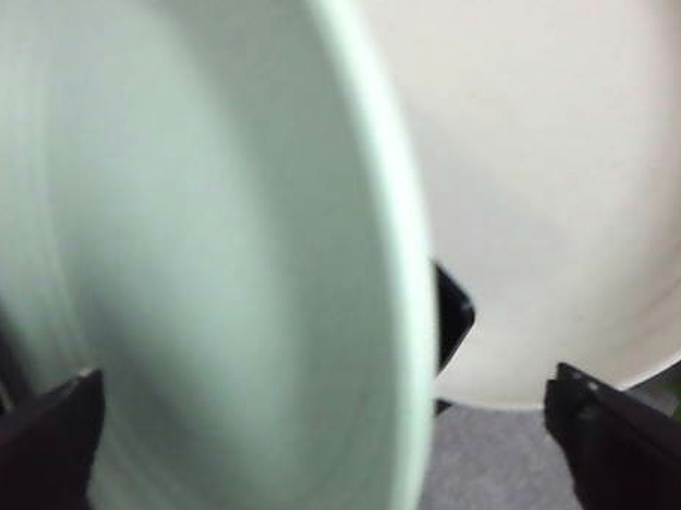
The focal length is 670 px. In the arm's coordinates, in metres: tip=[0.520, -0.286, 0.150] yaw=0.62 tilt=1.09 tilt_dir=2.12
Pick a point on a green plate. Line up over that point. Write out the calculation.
Green plate: at (171, 269)
Going straight down, the gripper lands at: (328, 388)
Error right in the image ≈ -0.037 m
Error up in the image ≈ 0.036 m
Image right, in the arm's axes = (cos(yaw), sin(yaw)) = (cos(0.62), sin(0.62)) = (0.814, 0.581)
Image up, in the arm's axes = (-sin(yaw), cos(yaw)) = (-0.581, 0.814)
Move = error right × image right + error up × image up = -0.037 × (0.814, 0.581) + 0.036 × (-0.581, 0.814) = (-0.051, 0.008) m
Goal = tip + move = (0.520, -0.286) + (-0.051, 0.008) = (0.469, -0.278) m
Length of the move = √((-0.051)² + 0.008²) = 0.052 m
Already lined up (within 0.02 m)? 0.052 ≥ 0.02, so no
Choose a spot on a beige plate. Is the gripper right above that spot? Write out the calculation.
Beige plate: at (585, 119)
Going straight down, the gripper lands at: (328, 388)
Error right in the image ≈ 0.083 m
Error up in the image ≈ 0.106 m
Image right, in the arm's axes = (cos(yaw), sin(yaw)) = (cos(0.62), sin(0.62)) = (0.814, 0.581)
Image up, in the arm's axes = (-sin(yaw), cos(yaw)) = (-0.581, 0.814)
Move = error right × image right + error up × image up = 0.083 × (0.814, 0.581) + 0.106 × (-0.581, 0.814) = (0.006, 0.135) m
Goal = tip + move = (0.520, -0.286) + (0.006, 0.135) = (0.526, -0.151) m
Length of the move = √(0.006² + 0.135²) = 0.135 m
Lined up (within 0.02 m)? 0.135 ≥ 0.02, so no
